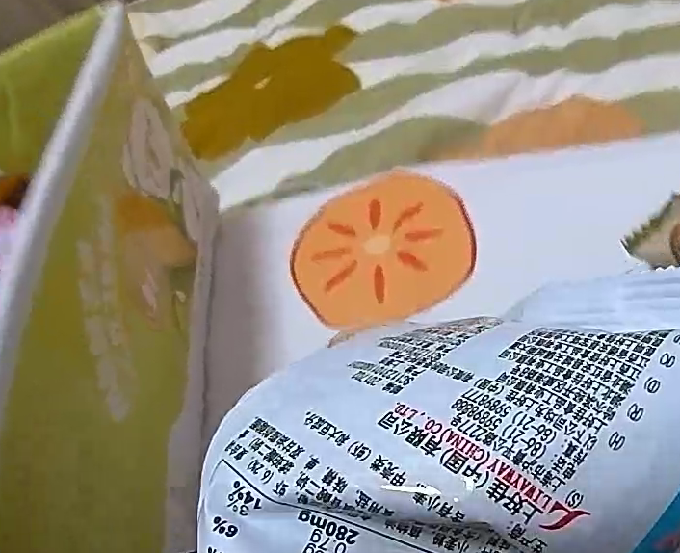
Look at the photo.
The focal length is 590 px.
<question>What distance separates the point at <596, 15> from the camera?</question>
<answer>0.632 meters</answer>
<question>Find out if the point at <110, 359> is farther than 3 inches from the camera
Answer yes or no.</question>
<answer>yes</answer>
